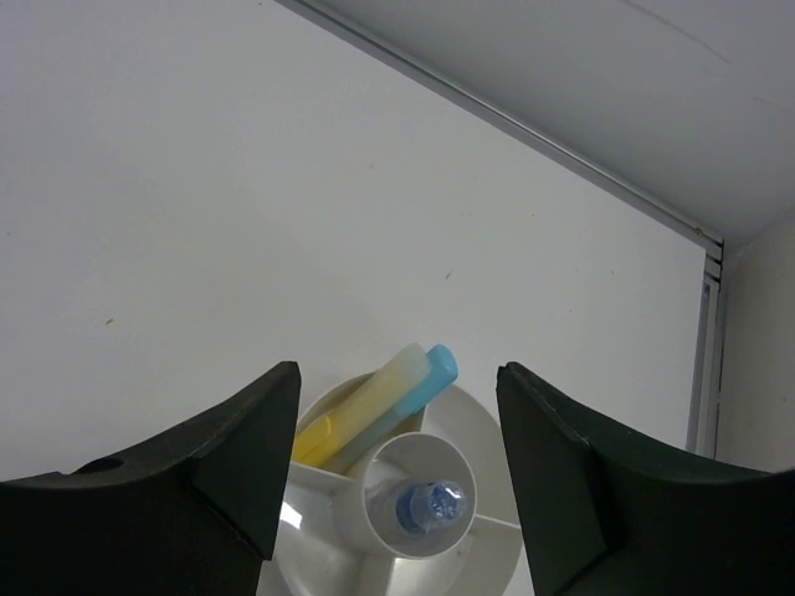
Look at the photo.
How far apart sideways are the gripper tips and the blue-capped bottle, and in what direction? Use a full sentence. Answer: The lateral move that lines the hand up with the blue-capped bottle is 1.2 cm to the right.
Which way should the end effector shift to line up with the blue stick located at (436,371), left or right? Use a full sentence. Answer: The side of the gripper that the blue stick located at (436,371) is on is the right.
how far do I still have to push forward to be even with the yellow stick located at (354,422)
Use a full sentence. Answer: The axial distance from the jaws to the yellow stick located at (354,422) is 5.4 cm.
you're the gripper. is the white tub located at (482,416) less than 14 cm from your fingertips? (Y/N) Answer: N.
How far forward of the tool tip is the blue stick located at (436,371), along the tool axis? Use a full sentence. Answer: The along-axis distance from the fingertips to the blue stick located at (436,371) works out to 7.1 cm.
